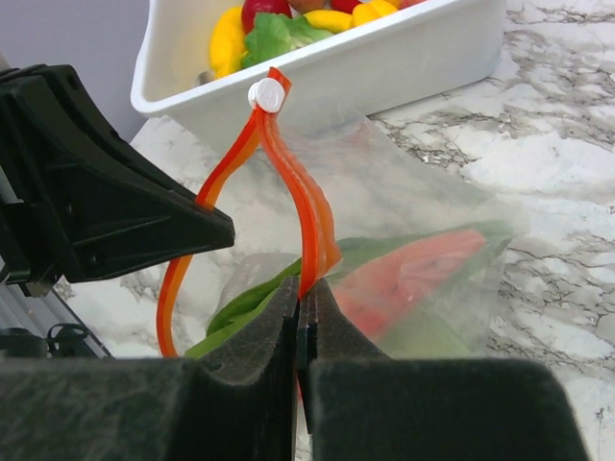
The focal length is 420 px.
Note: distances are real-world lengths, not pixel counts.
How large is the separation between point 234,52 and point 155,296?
1.174 feet

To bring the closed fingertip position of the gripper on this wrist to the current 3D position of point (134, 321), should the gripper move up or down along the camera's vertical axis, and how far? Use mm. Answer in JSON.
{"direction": "down", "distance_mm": 97}

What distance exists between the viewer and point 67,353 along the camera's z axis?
1.803ft

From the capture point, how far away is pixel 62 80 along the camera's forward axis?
0.664ft

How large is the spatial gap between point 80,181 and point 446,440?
210 millimetres

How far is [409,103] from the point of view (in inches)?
19.68

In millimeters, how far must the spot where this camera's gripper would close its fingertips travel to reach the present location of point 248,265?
358

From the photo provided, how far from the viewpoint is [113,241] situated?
0.716 ft

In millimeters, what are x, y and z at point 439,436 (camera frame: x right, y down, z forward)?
(10, 15, 30)

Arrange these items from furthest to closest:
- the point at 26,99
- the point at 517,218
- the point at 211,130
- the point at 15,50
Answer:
the point at 15,50 → the point at 211,130 → the point at 517,218 → the point at 26,99

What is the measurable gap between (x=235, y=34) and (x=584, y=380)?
0.60m

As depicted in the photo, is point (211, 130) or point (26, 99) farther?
point (211, 130)

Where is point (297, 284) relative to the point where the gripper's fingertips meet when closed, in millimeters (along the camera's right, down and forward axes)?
(-2, -2, -18)

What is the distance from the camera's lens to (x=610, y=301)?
0.34 m

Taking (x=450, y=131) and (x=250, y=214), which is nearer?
(x=450, y=131)

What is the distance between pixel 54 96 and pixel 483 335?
1.158 feet

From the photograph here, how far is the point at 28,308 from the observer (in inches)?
24.67

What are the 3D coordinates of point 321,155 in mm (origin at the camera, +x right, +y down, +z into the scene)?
(17, -91, 501)

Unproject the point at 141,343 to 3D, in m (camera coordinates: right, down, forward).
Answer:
(-0.205, 0.140, 0.521)

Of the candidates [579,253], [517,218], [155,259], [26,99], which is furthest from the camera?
[517,218]

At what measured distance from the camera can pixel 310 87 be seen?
1.454ft

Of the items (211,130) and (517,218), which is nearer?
(517,218)

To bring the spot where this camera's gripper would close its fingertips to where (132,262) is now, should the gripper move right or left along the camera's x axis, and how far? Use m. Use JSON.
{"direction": "left", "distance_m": 0.092}

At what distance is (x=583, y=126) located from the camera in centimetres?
40.6

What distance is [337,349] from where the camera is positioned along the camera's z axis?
0.267ft

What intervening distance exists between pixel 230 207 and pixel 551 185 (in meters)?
0.37

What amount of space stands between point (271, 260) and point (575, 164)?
0.33 m
